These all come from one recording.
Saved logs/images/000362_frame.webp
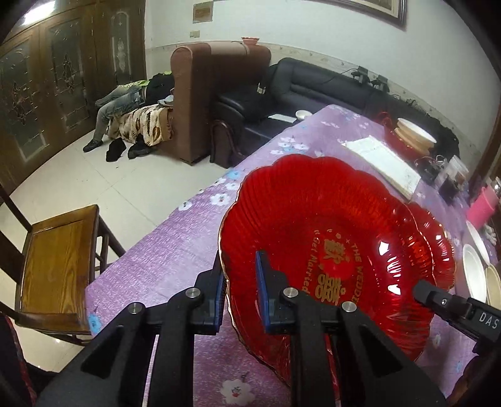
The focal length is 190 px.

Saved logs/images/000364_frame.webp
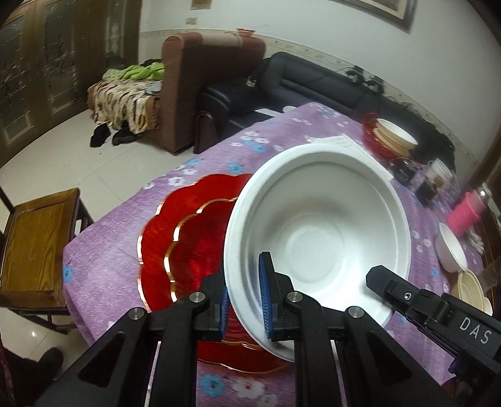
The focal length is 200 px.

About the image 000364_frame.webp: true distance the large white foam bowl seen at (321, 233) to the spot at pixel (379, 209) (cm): 4.9
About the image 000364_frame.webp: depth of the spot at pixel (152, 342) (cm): 6.1
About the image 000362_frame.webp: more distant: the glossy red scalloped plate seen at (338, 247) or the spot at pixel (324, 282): glossy red scalloped plate seen at (338, 247)
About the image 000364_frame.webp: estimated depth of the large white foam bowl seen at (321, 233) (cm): 14.5
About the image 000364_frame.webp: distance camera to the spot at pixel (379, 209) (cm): 12.7
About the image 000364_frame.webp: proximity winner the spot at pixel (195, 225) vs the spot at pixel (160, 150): spot at pixel (195, 225)
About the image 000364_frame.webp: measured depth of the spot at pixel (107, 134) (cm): 147.3
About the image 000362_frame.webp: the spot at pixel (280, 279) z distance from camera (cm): 8.9
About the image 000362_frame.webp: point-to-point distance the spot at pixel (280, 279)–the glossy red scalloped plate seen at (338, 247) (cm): 10.2
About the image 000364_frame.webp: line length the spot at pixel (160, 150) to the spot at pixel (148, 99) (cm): 42.3
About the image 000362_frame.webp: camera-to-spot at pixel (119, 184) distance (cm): 127.5
